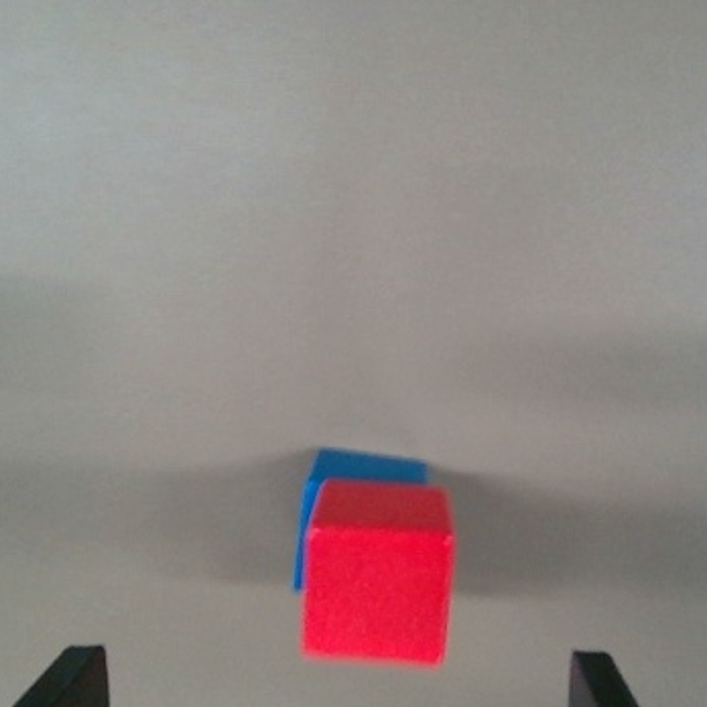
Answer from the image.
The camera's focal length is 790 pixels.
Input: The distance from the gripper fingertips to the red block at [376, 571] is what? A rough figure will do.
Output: Approx. 11cm
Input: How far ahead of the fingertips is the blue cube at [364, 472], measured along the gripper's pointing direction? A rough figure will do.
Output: Approx. 19cm
